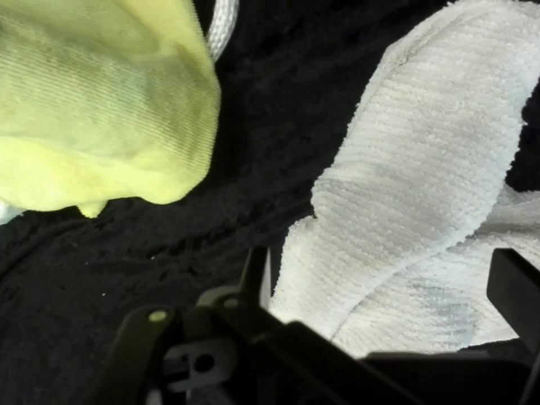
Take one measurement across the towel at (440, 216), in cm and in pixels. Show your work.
Real size ≈ 16.6 cm
Edge pixels: (405, 35), (466, 346)
Apparent size = sqrt((466 - 405)^2 + (346 - 35)^2) = 317 px
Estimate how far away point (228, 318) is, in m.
0.109
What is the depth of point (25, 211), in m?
0.342
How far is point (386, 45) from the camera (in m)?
0.240
